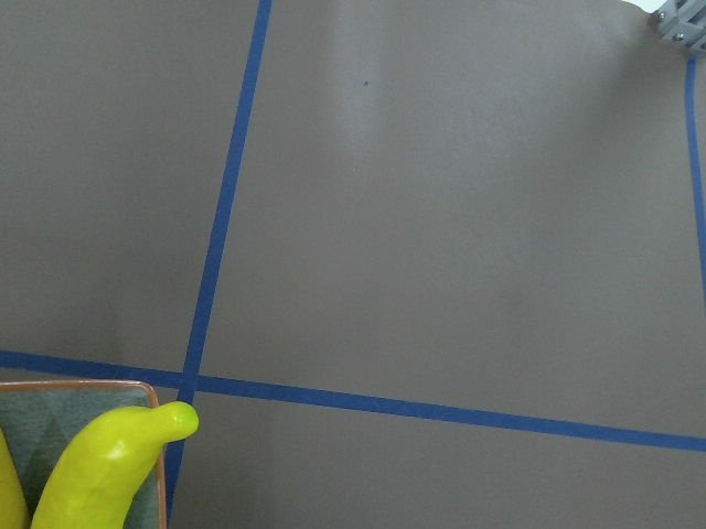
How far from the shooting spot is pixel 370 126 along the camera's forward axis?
0.40m

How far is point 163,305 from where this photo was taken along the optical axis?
0.34 meters

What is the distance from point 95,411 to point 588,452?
0.32m

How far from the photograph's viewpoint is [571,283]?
0.40m

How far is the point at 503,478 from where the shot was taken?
0.35 metres

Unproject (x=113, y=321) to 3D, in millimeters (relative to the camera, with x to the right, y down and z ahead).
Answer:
(-153, 35, 326)

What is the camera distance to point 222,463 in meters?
0.32

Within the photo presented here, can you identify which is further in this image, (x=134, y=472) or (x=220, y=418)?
(x=220, y=418)

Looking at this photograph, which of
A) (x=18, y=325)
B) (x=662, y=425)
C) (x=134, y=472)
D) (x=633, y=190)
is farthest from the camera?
(x=633, y=190)

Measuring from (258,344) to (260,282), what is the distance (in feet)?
0.14

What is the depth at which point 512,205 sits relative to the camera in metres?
0.41

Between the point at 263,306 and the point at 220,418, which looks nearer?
the point at 220,418

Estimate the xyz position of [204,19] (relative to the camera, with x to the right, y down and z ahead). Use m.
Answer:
(-0.115, -0.193, 0.397)

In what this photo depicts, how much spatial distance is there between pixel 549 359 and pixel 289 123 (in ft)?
0.86

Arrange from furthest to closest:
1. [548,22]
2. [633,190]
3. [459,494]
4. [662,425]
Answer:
[548,22] → [633,190] → [662,425] → [459,494]

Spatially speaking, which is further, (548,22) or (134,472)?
(548,22)

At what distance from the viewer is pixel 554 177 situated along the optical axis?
42.3cm

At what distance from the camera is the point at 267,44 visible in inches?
15.85

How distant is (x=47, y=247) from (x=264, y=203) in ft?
0.47

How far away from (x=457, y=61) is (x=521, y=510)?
0.35 meters

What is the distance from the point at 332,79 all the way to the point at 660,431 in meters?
0.37

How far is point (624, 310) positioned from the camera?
1.322 ft

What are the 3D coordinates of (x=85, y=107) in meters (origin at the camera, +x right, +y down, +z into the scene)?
(-0.188, -0.112, 0.360)
